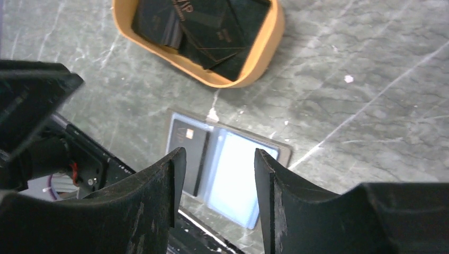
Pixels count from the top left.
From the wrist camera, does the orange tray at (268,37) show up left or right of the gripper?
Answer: right
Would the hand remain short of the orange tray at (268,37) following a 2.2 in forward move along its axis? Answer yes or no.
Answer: Yes
